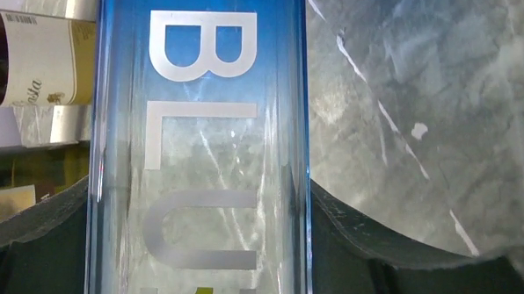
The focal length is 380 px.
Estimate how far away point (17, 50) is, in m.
0.269
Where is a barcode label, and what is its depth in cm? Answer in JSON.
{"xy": [24, 19], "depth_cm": 28.1}
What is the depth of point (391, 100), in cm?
18.0
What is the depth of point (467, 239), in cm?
16.0
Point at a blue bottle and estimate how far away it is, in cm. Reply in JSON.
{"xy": [198, 270], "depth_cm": 9.7}
